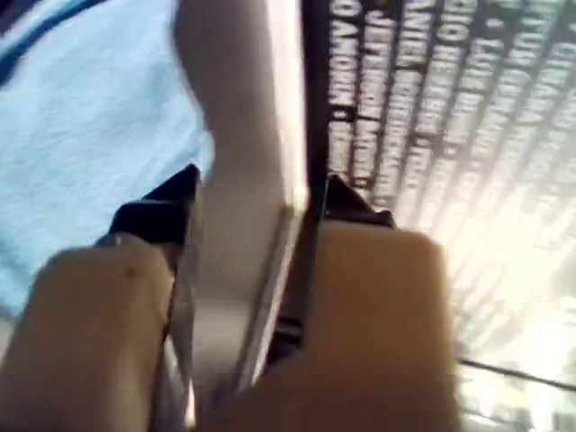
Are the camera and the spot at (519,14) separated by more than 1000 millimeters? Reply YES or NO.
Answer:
NO.
